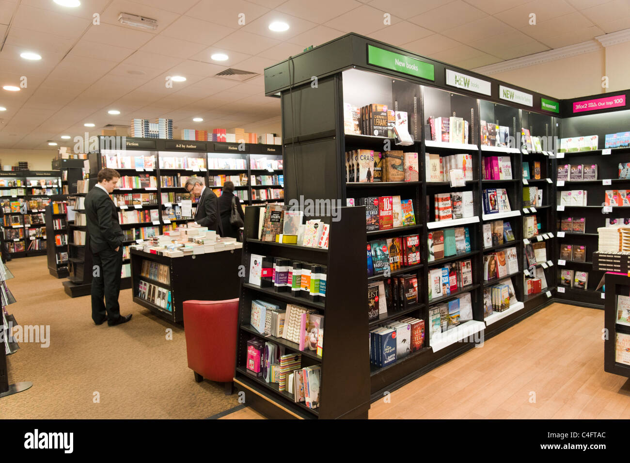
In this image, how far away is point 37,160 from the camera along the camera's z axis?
53.9ft

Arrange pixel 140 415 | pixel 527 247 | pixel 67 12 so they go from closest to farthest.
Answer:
pixel 140 415
pixel 67 12
pixel 527 247

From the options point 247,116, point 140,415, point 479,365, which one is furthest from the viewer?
point 247,116

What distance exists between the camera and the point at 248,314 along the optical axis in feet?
10.7

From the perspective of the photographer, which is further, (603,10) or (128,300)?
(128,300)

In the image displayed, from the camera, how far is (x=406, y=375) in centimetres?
352

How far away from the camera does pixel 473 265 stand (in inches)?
178

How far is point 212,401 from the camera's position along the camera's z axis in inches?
129

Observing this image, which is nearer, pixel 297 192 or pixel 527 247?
pixel 297 192

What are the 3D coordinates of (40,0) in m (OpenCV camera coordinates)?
(-2.91, -2.45, 4.23)

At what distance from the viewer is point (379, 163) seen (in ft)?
11.5

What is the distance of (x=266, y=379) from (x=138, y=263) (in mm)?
3561

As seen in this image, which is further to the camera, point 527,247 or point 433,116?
point 527,247

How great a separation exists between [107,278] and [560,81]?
7469 mm

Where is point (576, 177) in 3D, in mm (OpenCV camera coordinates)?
(3837, -790, 5836)

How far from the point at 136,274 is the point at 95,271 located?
0.65 meters

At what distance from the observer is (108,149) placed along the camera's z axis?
23.3 ft

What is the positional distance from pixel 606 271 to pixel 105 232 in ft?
17.7

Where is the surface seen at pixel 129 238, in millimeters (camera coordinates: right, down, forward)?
(-3549, 139, 7613)

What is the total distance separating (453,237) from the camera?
13.7ft

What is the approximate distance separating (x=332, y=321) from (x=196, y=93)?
24.5 ft

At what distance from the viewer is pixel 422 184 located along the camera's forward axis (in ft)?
12.1

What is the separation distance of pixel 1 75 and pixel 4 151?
11.2 m
